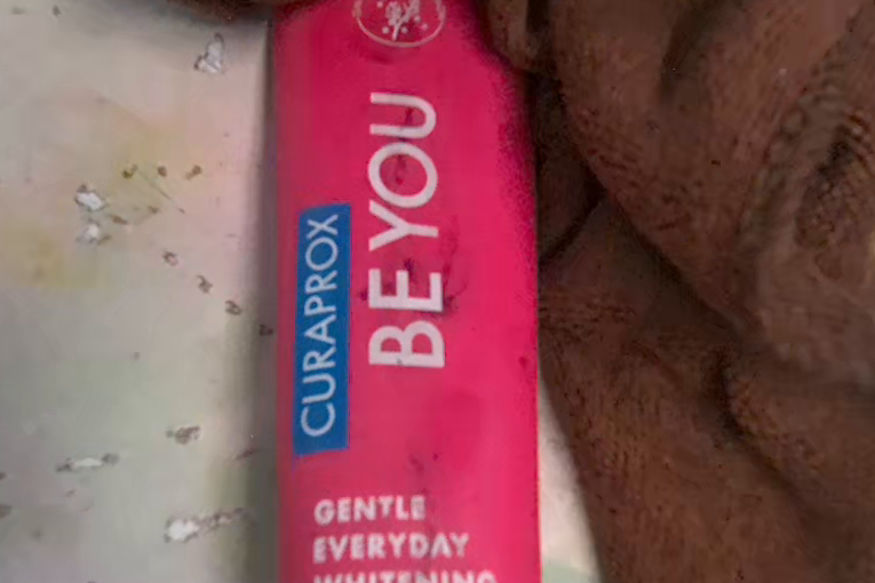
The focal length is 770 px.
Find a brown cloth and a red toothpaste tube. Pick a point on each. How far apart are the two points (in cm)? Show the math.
Brown cloth: pixel (712, 33), depth ≈ 9.9 cm
Red toothpaste tube: pixel (399, 104), depth ≈ 9.8 cm
Offset across the image ≈ 4.1 cm
Depth offset = 9.9 − 9.8 = 0.1 cm
Straight-line distance = √(offset across the image² + depth offset²) = √(4.1² + 0.1²) = 4.1 cm
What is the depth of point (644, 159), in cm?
9.8
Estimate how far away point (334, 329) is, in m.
0.091
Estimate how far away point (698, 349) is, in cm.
10.5
